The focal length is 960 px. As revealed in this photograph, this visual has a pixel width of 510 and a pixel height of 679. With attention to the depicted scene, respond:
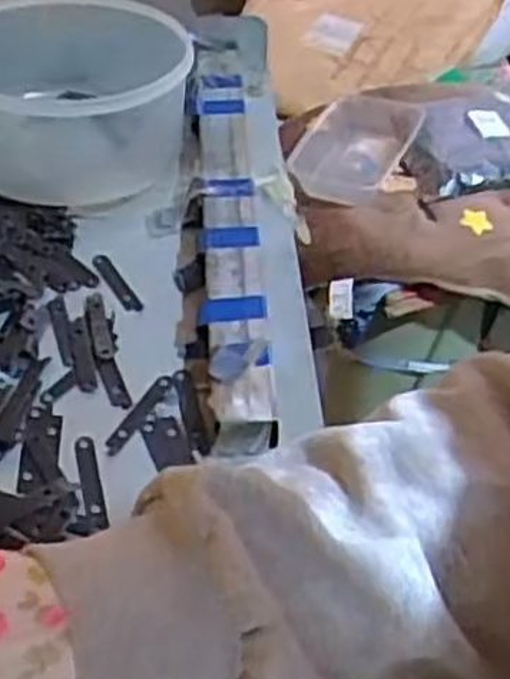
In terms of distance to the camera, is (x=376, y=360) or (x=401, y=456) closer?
(x=401, y=456)

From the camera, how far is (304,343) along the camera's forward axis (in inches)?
18.81

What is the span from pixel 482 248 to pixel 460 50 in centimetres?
116.1

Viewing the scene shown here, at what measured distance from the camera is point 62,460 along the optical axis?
425 mm

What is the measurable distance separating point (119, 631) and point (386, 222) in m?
0.793

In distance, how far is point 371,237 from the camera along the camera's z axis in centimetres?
101.3

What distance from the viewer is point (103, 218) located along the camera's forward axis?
1.838 feet

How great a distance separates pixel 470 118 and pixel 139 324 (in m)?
0.723

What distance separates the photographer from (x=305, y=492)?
1.120 ft

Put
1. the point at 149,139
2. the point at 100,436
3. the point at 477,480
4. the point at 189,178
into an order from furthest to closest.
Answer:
1. the point at 149,139
2. the point at 189,178
3. the point at 100,436
4. the point at 477,480

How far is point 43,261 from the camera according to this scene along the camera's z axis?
52.6 centimetres

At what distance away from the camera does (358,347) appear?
3.469 feet

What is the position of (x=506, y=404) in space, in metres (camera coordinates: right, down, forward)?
(0.096, 0.025, 0.372)

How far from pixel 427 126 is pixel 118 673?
898 mm

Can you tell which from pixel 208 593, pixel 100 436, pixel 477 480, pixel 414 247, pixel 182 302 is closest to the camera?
pixel 208 593

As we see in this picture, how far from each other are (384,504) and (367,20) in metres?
1.864

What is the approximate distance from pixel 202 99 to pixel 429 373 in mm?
558

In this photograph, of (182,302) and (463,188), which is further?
(463,188)

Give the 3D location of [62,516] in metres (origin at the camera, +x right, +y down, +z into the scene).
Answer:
(-0.082, 0.076, 0.403)

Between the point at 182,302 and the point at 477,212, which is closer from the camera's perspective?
the point at 182,302

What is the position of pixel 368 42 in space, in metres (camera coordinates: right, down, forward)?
(0.233, -0.611, 2.011)

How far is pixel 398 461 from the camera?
0.344 m

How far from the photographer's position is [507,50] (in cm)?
207.6
